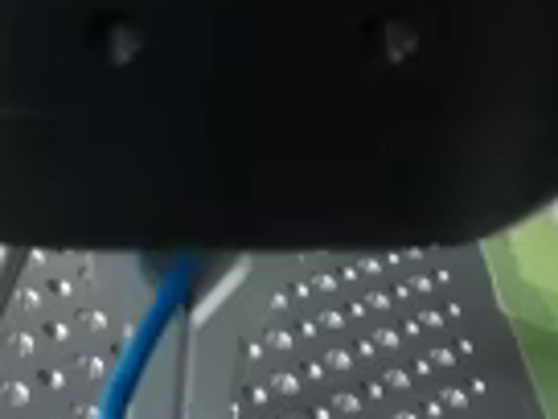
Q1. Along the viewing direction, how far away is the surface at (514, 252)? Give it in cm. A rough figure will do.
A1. 50 cm

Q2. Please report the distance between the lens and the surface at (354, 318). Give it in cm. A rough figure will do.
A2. 41 cm

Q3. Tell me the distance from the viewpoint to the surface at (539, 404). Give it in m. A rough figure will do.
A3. 0.42 m

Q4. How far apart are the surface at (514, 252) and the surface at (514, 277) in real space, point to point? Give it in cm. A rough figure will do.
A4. 2 cm

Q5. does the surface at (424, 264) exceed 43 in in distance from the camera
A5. nope

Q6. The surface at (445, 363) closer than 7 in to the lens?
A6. nope

